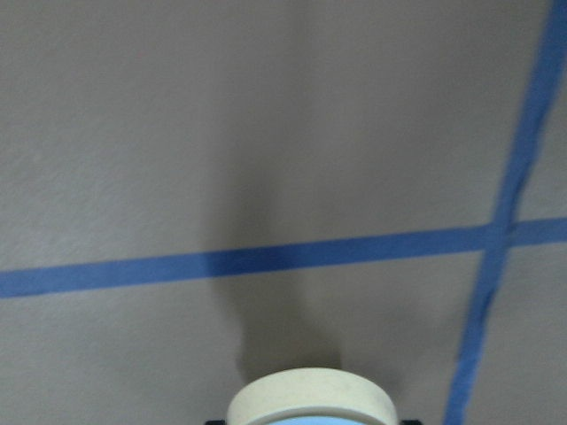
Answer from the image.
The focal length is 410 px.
Q1. Give me the depth of the point at (220, 214). Roughly is fine.
A1. 145 mm

Q2. Which one is closer to the lens, the point at (186, 93) or the point at (396, 286), in this image?
A2. The point at (186, 93)

Q3. What is the depth value of the point at (332, 255)? Roughly is fine.
A3. 157 mm

